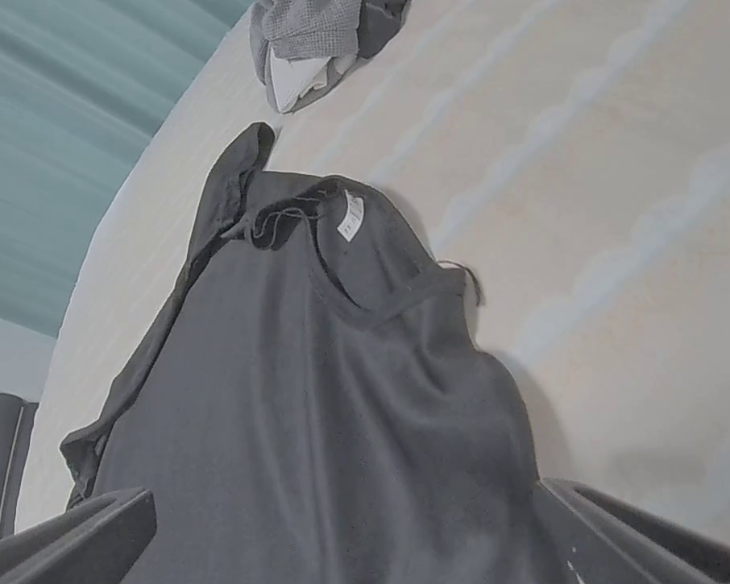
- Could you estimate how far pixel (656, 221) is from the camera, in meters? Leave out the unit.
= 0.134
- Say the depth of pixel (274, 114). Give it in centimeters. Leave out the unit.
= 44.0
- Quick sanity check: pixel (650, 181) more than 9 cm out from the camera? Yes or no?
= yes
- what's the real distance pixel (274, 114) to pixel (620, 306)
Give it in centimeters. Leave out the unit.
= 41.4
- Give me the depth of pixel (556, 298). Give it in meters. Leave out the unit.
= 0.153
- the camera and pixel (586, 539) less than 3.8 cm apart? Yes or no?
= no
